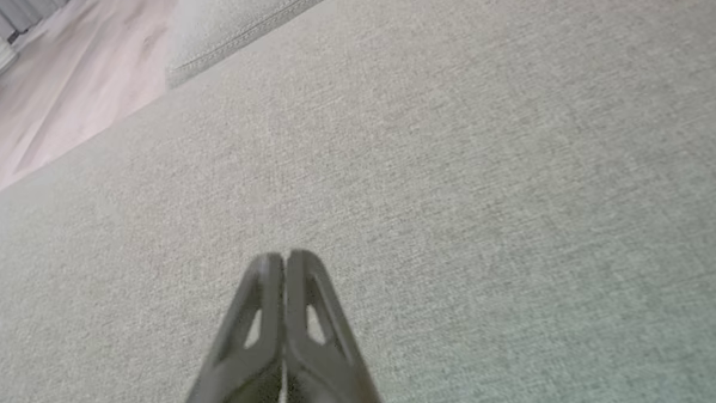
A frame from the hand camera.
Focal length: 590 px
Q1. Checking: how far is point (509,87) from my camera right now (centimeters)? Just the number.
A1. 23.6

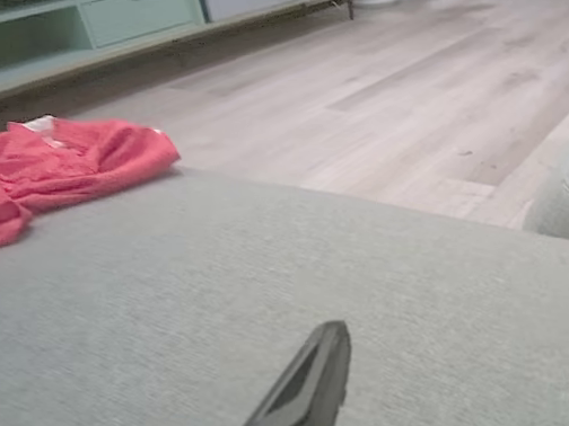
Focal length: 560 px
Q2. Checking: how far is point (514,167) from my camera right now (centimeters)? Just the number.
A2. 123.4

